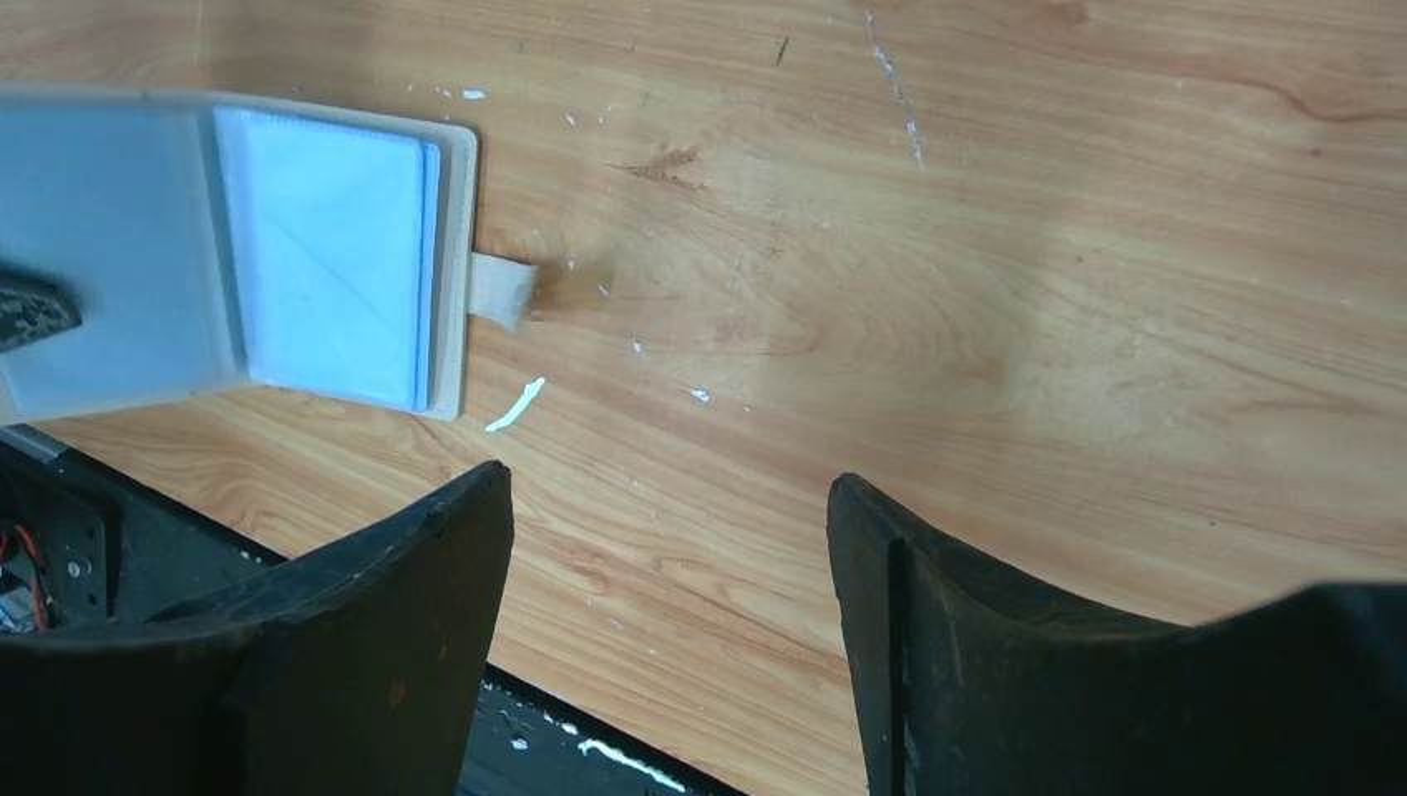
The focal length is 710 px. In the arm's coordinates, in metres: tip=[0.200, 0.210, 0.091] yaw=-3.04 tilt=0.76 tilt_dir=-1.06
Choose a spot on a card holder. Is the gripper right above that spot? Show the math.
Card holder: pixel (332, 249)
Spot straight below the gripper: (769, 406)
Error right in the image ≈ -0.152 m
Error up in the image ≈ 0.050 m
Image right, in the arm's axes = (cos(yaw), sin(yaw)) = (cos(-3.04), sin(-3.04)) = (-0.995, -0.101)
Image up, in the arm's axes = (-sin(yaw), cos(yaw)) = (0.101, -0.995)
Move = error right × image right + error up × image up = -0.152 × (-0.995, -0.101) + 0.050 × (0.101, -0.995) = (0.156, -0.034) m
Target = tip + move = (0.200, 0.210) + (0.156, -0.034) = (0.356, 0.176) m
Length of the move = √(0.156² + (-0.034)²) = 0.160 m
Lined up (within 0.02 m)? 0.160 ≥ 0.02, so no
